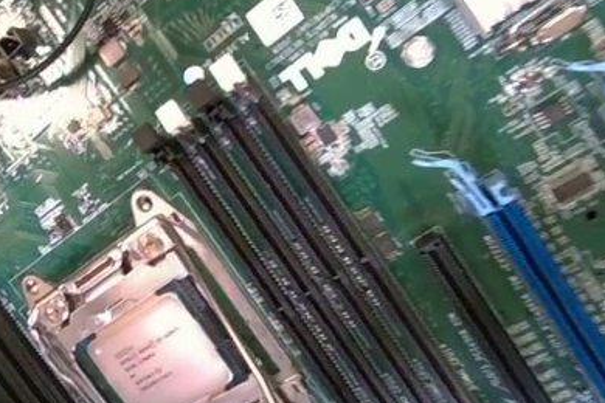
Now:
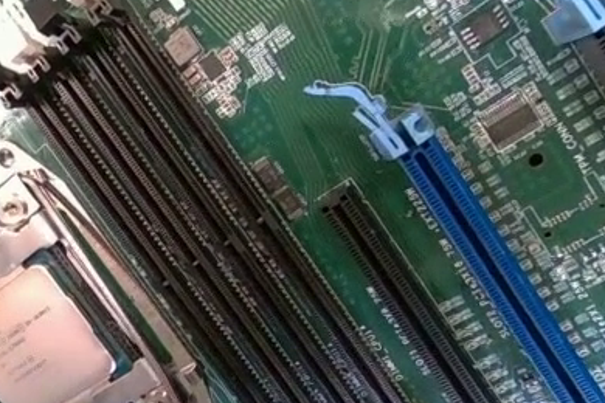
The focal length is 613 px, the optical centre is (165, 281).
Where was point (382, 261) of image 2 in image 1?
[466, 294]
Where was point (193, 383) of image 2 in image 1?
[296, 391]
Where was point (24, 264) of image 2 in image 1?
[157, 292]
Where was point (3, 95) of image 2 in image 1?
[158, 157]
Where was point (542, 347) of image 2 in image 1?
[594, 363]
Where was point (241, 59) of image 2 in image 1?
[351, 130]
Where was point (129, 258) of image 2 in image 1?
[246, 287]
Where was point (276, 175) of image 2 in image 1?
[377, 223]
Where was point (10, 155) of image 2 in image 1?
[148, 201]
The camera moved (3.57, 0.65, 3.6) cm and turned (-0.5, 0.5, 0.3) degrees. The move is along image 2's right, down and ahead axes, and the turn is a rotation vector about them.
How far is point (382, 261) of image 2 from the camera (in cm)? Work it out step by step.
In image 1: (466, 294)
Lens distortion: small
Without the rotation = (466, 294) rotated by (0.5, -0.5, -0.3) degrees = (459, 287)
Shift in x = 459 - 382 = 77 px
Pixels from centre = 459 - 165 = 294 px
Depth = (focal length * move right - pixels from centre * move ahead) / shift = (613 * 3.57 - 294 * 3.6) / 77 = (2188.41 - 1058.4) / 77 = 1130.01 / 77 = 14.7 cm
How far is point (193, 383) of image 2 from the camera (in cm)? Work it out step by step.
In image 1: (296, 391)
Lens distortion: small
Without the rotation = (296, 391) rotated by (0.5, -0.5, -0.3) degrees = (291, 385)
Shift in x = 291 - 193 = 98 px
Pixels from centre = 291 - 165 = 126 px
Depth = (focal length * move right - pixels from centre * move ahead) / shift = (613 * 3.57 - 126 * 3.6) / 98 = (2188.41 - 453.6) / 98 = 1734.81 / 98 = 17.7 cm
